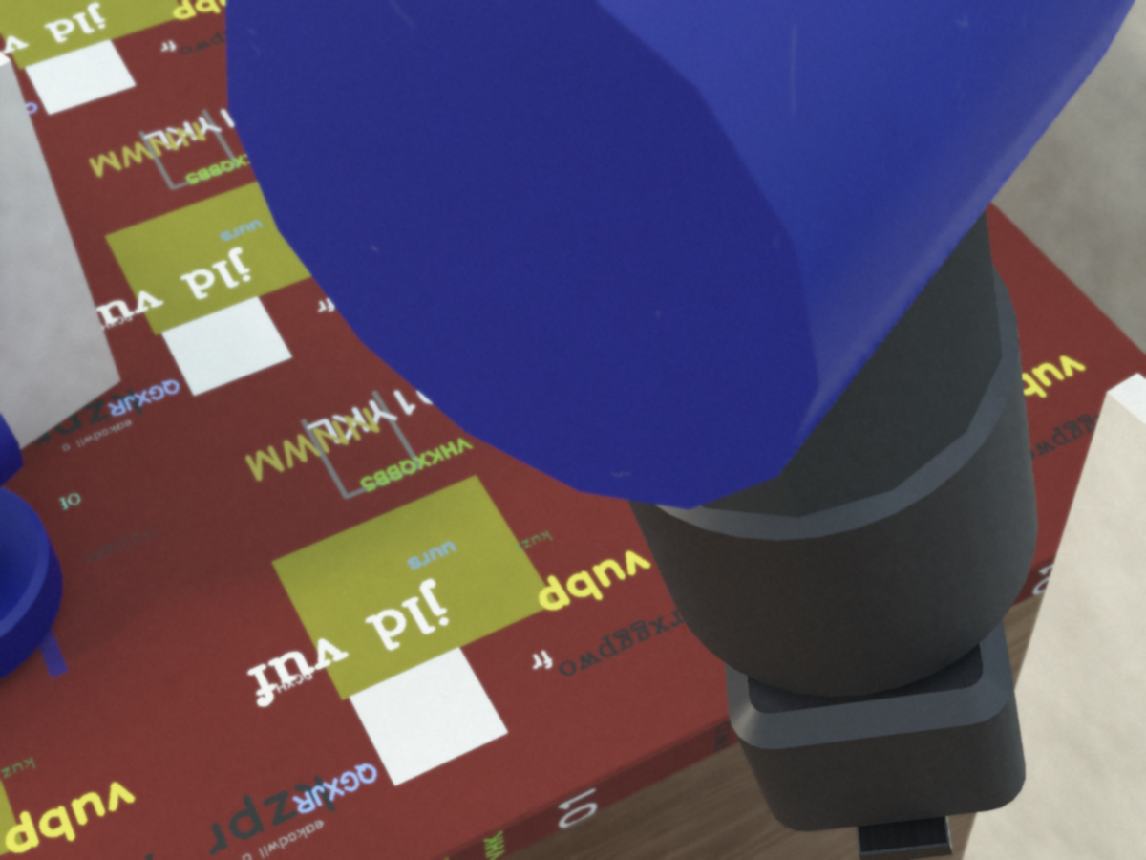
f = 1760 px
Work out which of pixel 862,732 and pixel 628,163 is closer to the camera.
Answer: pixel 628,163
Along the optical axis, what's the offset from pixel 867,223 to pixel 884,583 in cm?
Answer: approx. 9.3 centimeters
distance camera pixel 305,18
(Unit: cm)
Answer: approx. 20.4 centimeters
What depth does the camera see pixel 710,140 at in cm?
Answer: approx. 17.8 centimeters
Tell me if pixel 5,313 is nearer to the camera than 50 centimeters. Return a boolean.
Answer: false
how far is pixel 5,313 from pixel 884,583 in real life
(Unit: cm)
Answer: approx. 68.6 centimeters
